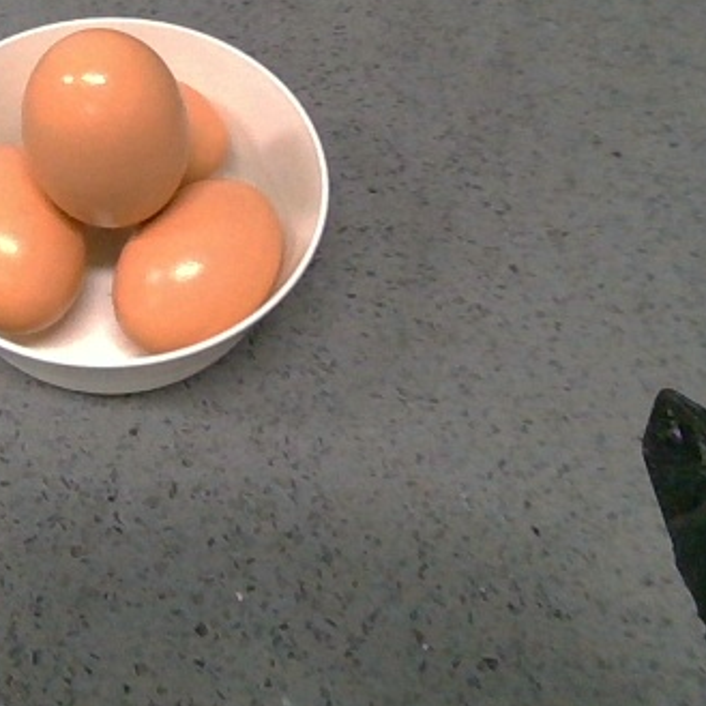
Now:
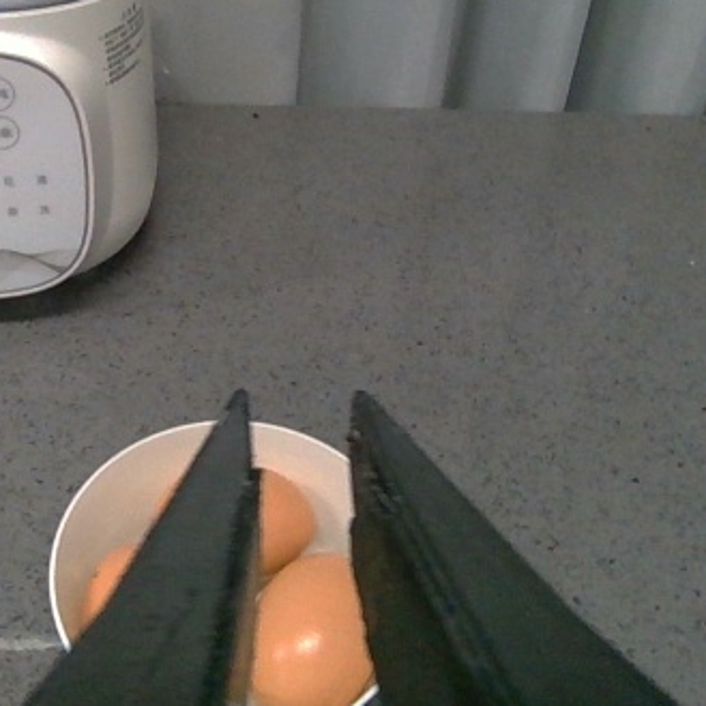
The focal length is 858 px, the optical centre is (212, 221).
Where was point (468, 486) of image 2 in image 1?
[424, 137]
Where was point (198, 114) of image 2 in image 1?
out of view
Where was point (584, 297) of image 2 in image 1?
out of view
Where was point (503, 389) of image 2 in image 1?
[491, 39]
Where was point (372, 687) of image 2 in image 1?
[247, 323]
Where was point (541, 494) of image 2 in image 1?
[505, 156]
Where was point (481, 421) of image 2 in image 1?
[457, 70]
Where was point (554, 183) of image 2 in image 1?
out of view
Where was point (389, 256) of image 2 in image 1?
out of view
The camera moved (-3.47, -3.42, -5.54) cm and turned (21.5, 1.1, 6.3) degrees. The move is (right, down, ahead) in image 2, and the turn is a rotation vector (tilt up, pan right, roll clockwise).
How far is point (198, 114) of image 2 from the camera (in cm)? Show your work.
In image 1: out of view, so can't triangulate
Depth by eye ≈ 65.2 cm
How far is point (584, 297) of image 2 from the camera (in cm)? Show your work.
In image 1: out of view, so can't triangulate
Depth by eye ≈ 47.0 cm
